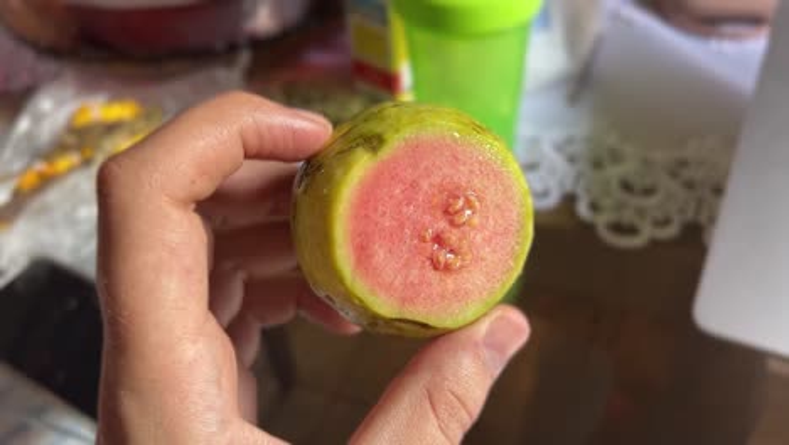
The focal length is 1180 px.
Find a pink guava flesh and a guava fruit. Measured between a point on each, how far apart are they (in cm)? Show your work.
Pink guava flesh: at (435, 226), depth ≈ 24.4 cm
Guava fruit: at (412, 219), depth ≈ 24.3 cm
Gap across the image ≈ 0.5 cm
Depth gap = 24.4 - 24.3 = 0.1 cm
Distance = sqrt(gap across the image^2 + depth gap^2) = sqrt(0.5^2 + 0.1^2) = 0.5 cm
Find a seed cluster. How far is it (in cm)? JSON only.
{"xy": [454, 240], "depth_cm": 24.6}
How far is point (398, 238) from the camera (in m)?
0.24
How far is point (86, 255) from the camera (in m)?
0.36
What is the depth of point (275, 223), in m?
0.31
